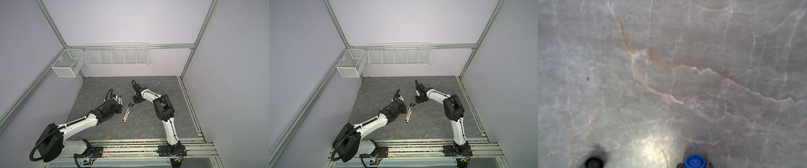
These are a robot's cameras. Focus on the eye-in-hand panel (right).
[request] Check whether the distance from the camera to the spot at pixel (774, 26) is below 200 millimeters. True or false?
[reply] True
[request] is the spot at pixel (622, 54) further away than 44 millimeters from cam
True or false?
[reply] True
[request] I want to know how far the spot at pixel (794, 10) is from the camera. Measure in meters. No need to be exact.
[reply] ~0.07 meters
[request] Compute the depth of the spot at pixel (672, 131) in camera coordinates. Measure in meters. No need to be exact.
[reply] ~0.10 meters
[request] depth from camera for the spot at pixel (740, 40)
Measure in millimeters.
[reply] ~78 millimeters
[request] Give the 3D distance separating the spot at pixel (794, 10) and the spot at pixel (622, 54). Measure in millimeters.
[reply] ~100 millimeters
